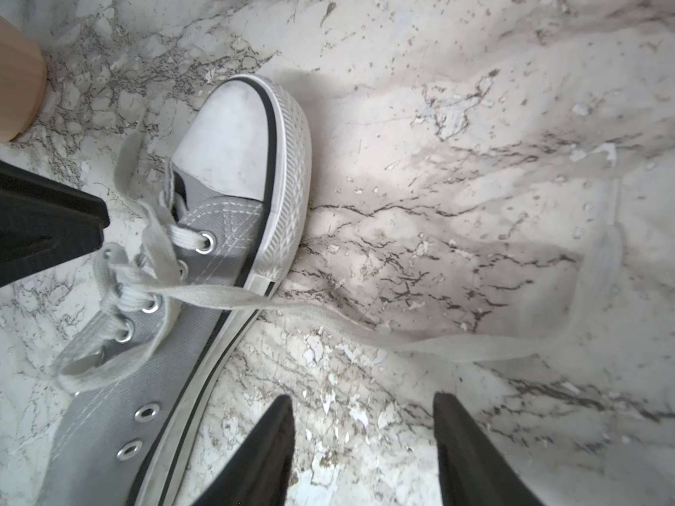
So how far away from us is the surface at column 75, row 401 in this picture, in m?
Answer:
0.129
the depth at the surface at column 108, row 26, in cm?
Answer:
27.8
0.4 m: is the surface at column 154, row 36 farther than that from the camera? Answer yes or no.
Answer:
no
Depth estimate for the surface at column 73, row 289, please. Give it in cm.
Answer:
24.4
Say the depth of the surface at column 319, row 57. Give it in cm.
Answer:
17.4
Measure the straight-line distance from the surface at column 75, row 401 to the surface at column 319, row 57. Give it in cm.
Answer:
20.0
